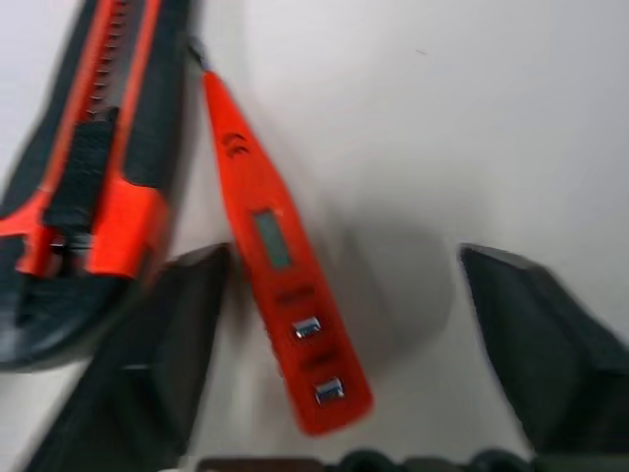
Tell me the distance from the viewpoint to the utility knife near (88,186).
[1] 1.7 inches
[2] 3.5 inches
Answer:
2
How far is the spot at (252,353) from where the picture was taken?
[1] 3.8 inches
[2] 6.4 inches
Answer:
1
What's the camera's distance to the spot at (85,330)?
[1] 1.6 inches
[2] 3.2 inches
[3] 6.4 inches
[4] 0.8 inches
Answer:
2
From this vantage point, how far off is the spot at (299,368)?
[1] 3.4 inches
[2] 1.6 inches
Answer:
1
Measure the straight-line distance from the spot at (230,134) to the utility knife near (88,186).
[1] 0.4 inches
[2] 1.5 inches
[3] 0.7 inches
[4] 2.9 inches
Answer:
2
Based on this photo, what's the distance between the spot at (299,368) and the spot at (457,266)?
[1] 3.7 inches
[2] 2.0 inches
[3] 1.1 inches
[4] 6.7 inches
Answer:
2
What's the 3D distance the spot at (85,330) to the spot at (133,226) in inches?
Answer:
1.0 inches.
